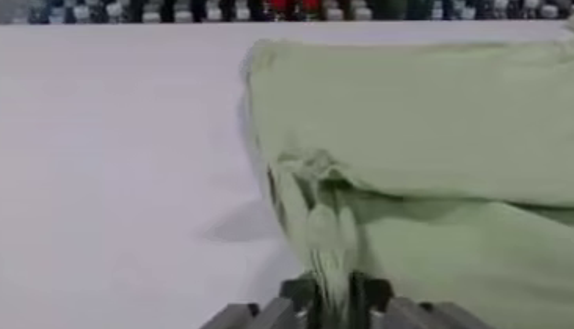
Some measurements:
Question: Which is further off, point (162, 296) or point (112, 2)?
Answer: point (112, 2)

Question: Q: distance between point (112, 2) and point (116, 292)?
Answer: 118.6 centimeters

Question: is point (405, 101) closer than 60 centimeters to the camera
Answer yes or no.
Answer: yes

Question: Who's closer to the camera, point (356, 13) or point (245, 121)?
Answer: point (245, 121)

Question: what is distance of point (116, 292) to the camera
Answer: 24.2 centimeters

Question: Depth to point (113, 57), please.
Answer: 45.6 centimeters

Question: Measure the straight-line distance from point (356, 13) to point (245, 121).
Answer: 97.6 centimeters

